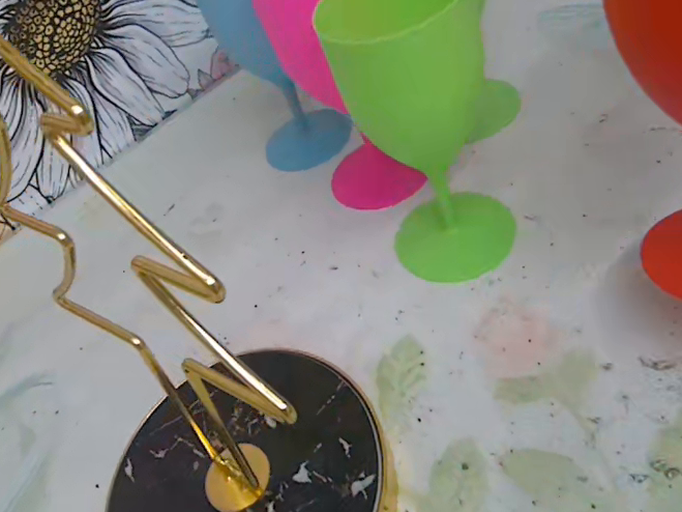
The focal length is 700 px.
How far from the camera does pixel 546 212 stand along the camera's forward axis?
1.512 ft

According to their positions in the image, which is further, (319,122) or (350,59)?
(319,122)

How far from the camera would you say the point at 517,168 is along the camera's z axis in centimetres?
49.6

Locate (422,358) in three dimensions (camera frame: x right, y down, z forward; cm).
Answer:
(4.2, 5.2, 41.4)

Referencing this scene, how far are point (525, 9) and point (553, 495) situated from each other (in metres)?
0.418

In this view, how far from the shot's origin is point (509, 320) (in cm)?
41.4

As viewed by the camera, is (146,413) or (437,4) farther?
(146,413)

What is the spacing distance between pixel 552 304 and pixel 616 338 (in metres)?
0.037

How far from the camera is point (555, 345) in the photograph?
39.6cm

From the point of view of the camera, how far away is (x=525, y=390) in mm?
383

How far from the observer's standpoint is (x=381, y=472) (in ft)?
1.149

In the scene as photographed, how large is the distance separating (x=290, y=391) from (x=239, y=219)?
0.186 metres

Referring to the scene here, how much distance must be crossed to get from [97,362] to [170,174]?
0.197m

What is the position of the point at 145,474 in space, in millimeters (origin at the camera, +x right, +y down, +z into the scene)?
(-110, 111, 382)

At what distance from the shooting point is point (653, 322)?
39.1 cm

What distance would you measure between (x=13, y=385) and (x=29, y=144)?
25.5 cm

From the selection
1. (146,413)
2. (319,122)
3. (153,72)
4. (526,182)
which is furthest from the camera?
(153,72)

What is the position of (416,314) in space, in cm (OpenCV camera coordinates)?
(4.1, 3.1, 43.4)

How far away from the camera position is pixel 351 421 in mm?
373

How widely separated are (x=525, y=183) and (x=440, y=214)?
5.9 cm

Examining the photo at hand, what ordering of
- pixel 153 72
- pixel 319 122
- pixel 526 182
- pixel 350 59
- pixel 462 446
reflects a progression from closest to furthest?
1. pixel 350 59
2. pixel 462 446
3. pixel 526 182
4. pixel 319 122
5. pixel 153 72

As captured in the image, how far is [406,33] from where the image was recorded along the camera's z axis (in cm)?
32.9
